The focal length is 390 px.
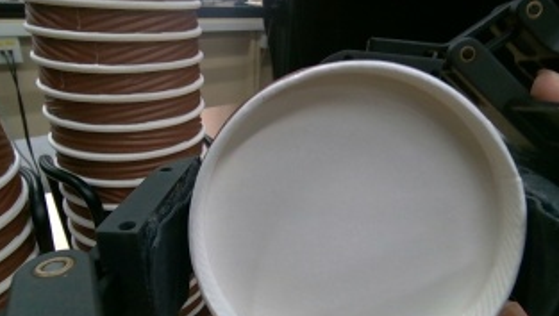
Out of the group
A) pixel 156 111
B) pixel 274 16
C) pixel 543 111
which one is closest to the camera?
pixel 543 111

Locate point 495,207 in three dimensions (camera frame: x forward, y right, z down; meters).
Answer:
(0.084, 0.048, 0.011)

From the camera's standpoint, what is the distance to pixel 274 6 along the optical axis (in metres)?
1.660

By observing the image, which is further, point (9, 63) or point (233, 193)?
point (9, 63)

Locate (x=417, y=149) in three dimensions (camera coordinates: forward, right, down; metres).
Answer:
(0.088, 0.032, -0.002)

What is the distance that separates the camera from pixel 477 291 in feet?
0.269

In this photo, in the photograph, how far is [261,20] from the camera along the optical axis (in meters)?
1.932

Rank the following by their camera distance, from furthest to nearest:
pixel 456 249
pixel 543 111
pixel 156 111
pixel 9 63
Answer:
pixel 9 63, pixel 156 111, pixel 543 111, pixel 456 249

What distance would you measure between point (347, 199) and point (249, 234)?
2.4 centimetres

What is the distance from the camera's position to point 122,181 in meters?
0.211

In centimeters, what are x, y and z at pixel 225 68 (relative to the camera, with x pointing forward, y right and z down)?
(196.7, -26.4, -44.2)

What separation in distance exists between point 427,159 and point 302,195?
0.030 meters

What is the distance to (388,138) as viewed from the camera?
89 millimetres

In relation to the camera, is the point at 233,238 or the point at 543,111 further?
the point at 543,111

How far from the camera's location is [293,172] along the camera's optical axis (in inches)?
3.53

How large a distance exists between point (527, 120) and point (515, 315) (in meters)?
0.066

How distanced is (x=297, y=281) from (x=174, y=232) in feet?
0.097

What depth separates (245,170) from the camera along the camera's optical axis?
0.090 metres

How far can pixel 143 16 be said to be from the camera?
0.189 meters

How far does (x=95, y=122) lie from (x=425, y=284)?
176mm

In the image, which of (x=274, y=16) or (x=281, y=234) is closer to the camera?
(x=281, y=234)

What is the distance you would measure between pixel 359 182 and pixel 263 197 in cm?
2.2

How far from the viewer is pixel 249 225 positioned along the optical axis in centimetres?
8.8
